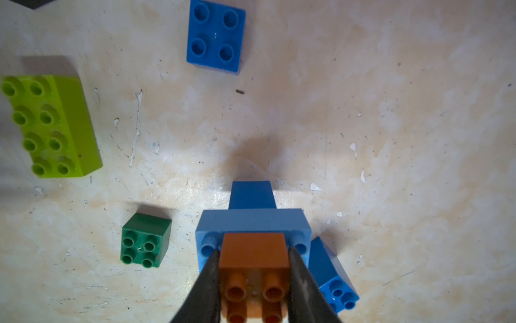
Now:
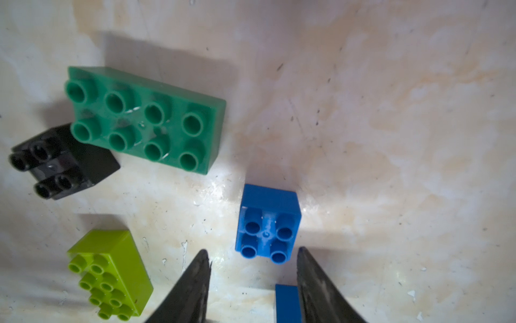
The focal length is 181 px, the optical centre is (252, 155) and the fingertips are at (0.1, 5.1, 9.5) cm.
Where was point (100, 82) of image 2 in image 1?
out of view
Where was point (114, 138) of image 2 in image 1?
out of view
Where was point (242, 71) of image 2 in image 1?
out of view
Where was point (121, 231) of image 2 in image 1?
[70, 77]
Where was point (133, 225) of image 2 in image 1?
[84, 70]
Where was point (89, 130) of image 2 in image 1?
out of view
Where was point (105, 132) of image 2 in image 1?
out of view
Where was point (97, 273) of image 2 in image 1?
[36, 94]
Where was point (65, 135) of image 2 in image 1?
out of view
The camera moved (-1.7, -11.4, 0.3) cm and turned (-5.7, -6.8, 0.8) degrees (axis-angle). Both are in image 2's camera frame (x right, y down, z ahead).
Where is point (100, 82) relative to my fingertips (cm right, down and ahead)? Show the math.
Match in image 1: out of view, so can't triangulate
Depth ~ 7.6 cm
Right of the camera ~ -6.4 cm
Down from the camera ~ -2.8 cm
From the fingertips = (right, down, depth) - fingertips = (-6.4, -2.8, 7.6) - (0.1, 5.1, 9.5) = (-6.5, -7.9, -1.9) cm
Between the fingers? no
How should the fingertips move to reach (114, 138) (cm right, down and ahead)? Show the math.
Match in image 1: out of view, so can't triangulate
Depth ~ 8.1 cm
Right of the camera = (x - centre x) * depth / focal length = (114 - 252) * 8.1 / 181 = -6.2 cm
Down from the camera = (y - centre y) * depth / focal length = (138 - 155) * 8.1 / 181 = -0.8 cm
From the fingertips = (right, down, depth) - fingertips = (-6.2, -0.8, 8.1) - (0.1, 5.1, 9.5) = (-6.3, -5.9, -1.4) cm
Between the fingers? no
